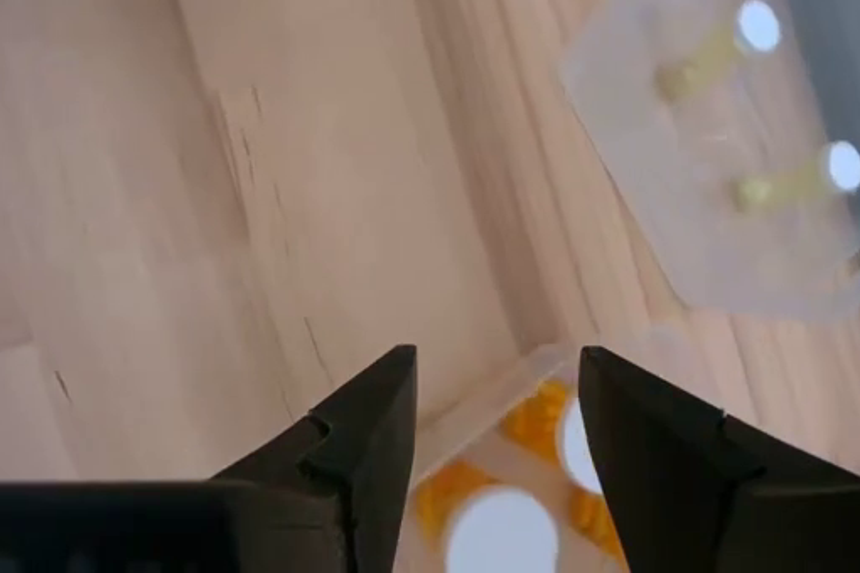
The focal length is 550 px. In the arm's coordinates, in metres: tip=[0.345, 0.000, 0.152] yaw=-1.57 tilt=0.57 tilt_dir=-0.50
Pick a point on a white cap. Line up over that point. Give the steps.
White cap: pixel (499, 530)
Going straight down, the gripper lands at: (377, 354)
Error right in the image ≈ 0.037 m
Error up in the image ≈ -0.064 m
Image right, in the arm's axes = (cos(yaw), sin(yaw)) = (cos(-1.57), sin(-1.57)) = (0.001, -1.000)
Image up, in the arm's axes = (-sin(yaw), cos(yaw)) = (1.000, 0.001)
Move = error right · image right + error up · image up = 0.037 · (0.001, -1.000) + (-0.064) · (1.000, 0.001) = (-0.064, -0.037) m
Goal = tip + move = (0.345, 0.000) + (-0.064, -0.037) = (0.281, -0.037) m
Length of the move = √((-0.064)² + (-0.037)²) = 0.074 m
Already lined up (within 0.02 m)? 0.074 ≥ 0.02, so no
